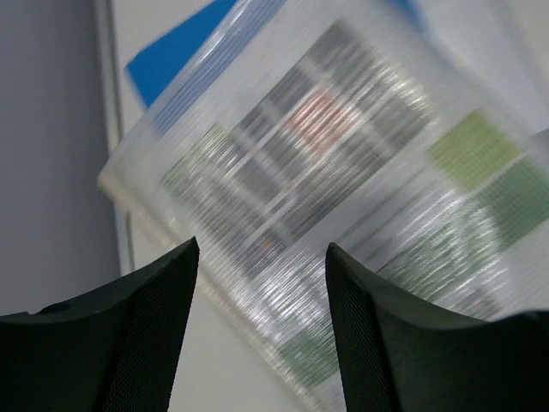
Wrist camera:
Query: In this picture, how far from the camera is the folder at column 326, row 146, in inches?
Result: 8.8
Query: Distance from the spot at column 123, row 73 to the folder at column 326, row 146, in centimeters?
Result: 16.6
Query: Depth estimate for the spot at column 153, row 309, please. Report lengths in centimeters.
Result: 9.8
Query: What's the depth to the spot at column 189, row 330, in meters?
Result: 0.266
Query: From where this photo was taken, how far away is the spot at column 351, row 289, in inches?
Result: 3.9
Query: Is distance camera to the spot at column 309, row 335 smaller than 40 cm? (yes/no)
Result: Yes
